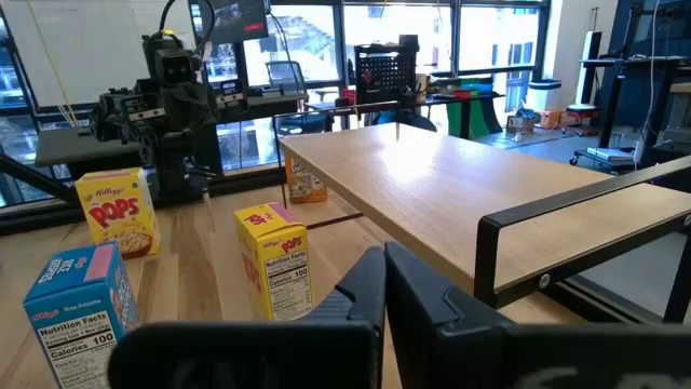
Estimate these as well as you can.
the blue box at (x=81, y=308)/pixel (x=19, y=38) farther from lens: Pixel (x=19, y=38).
pixel (x=486, y=21) camera depth: 4.4 m.
distance pixel (x=533, y=47) to pixel (x=16, y=38): 5.5 m.
pixel (x=533, y=47) vs pixel (x=16, y=38) nearer: Pixel (x=16, y=38).
measured distance the blue box at (x=81, y=308) to pixel (x=486, y=21): 5.2 m.
pixel (x=239, y=268)-pixel (x=363, y=16) closer to camera: Pixel (x=239, y=268).
camera depth of pixel (x=10, y=306): 0.4 m.
